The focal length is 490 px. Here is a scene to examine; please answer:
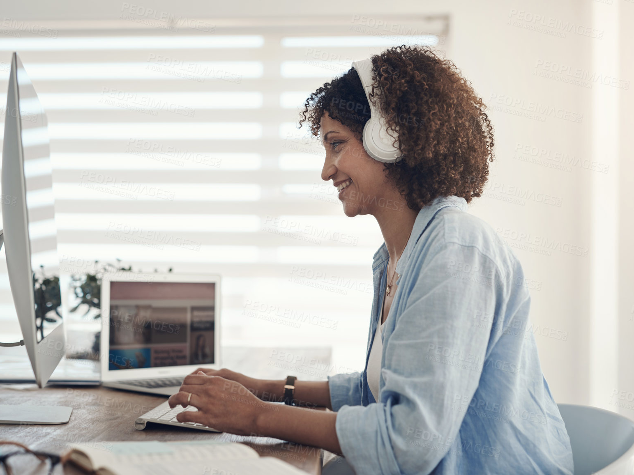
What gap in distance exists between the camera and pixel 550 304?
7.76 ft

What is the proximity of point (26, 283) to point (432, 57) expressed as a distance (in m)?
0.98

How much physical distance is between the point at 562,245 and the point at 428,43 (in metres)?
1.21

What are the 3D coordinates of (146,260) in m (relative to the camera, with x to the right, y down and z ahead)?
(-0.92, 0.12, 2.60)

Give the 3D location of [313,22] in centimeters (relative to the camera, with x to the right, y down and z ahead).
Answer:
(-2, -110, 250)

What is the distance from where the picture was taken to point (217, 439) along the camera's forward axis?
96 cm

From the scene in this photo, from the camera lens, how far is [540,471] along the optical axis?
2.95 ft

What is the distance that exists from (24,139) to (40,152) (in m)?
0.23

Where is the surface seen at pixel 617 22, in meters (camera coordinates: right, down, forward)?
(1.40, -1.00, 2.29)

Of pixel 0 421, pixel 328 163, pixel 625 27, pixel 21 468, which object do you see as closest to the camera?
pixel 21 468

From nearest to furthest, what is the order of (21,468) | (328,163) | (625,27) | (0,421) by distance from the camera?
(21,468) < (0,421) < (328,163) < (625,27)

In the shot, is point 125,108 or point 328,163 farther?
point 125,108

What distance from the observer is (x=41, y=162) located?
1083 millimetres

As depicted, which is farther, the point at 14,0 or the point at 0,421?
the point at 14,0

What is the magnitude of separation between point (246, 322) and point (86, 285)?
0.94m

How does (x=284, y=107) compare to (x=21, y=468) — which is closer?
(x=21, y=468)

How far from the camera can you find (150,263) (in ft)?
8.52

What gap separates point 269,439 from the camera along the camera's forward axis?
0.96m

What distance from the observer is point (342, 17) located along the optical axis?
97.2 inches

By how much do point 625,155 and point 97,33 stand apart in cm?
270

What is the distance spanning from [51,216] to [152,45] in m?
1.71

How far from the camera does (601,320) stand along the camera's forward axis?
90.4 inches

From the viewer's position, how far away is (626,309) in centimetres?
221
